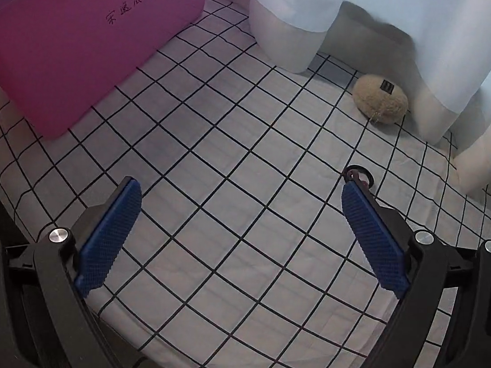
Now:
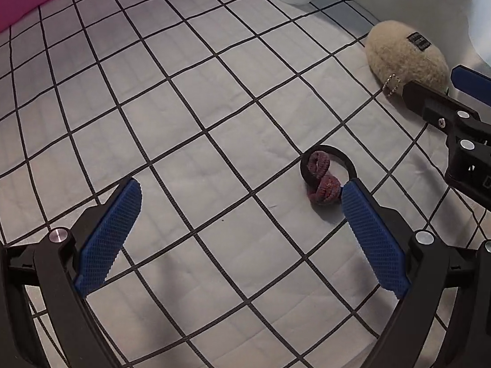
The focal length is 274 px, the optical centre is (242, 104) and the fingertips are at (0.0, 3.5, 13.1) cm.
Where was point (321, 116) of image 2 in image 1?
[342, 148]
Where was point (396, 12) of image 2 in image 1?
[363, 59]
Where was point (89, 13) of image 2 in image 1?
[150, 107]
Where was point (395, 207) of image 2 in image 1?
[394, 204]
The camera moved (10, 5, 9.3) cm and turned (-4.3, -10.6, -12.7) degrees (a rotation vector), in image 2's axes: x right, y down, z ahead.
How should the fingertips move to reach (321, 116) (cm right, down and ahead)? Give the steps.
In image 1: (342, 148)
Lens distortion: too large to triangulate
Depth ~ 17.8 cm
Right of the camera ~ 5.3 cm
Down from the camera ~ 0.8 cm
From the fingertips = (right, down, depth) - fingertips = (5.3, 0.8, 17.8) - (0.0, 3.5, 13.1) = (5.3, -2.7, 4.7) cm
Would closing now pinch that exact spot? no
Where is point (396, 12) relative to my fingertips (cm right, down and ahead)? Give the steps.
In image 1: (363, 59)
Lens distortion: too large to triangulate
Depth ~ 23.1 cm
Right of the camera ~ 15.4 cm
Down from the camera ~ -9.3 cm
From the fingertips = (right, down, depth) - fingertips = (15.4, -9.3, 23.1) - (0.0, 3.5, 13.1) = (15.4, -12.8, 10.0) cm
Would closing now pinch that exact spot? no
